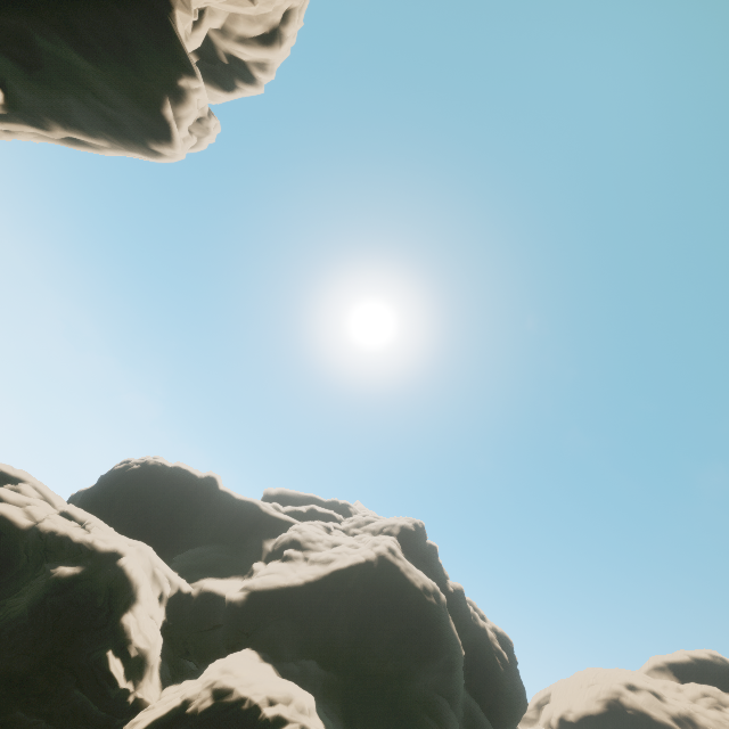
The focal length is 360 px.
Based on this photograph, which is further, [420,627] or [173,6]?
[420,627]

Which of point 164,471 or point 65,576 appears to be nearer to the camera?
point 65,576

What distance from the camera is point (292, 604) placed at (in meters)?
31.7

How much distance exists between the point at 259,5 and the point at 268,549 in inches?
1803

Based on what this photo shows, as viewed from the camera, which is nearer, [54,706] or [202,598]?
[54,706]

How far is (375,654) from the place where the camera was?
104 ft

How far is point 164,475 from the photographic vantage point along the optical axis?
48500mm

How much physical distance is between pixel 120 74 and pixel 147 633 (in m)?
31.8

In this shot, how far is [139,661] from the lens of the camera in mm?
20969

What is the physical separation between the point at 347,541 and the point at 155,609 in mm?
23415

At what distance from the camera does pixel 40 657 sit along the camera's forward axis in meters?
19.3

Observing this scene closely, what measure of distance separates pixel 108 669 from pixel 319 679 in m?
15.4

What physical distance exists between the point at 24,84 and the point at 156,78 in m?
7.20

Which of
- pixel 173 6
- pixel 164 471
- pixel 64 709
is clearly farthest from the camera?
pixel 164 471

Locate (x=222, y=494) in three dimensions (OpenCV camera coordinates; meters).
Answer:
(-18.69, 17.19, 48.03)

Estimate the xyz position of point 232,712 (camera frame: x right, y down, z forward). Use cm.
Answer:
(-707, 1869, 1958)

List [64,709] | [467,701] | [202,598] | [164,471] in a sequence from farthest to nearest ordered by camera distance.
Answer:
1. [164,471]
2. [467,701]
3. [202,598]
4. [64,709]

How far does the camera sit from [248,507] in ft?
154

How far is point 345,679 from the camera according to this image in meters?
29.2

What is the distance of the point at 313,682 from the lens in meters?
26.6

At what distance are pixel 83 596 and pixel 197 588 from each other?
11930 mm

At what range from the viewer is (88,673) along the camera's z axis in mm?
19000

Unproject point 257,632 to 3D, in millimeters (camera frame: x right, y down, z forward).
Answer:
(-8200, 20652, 28062)
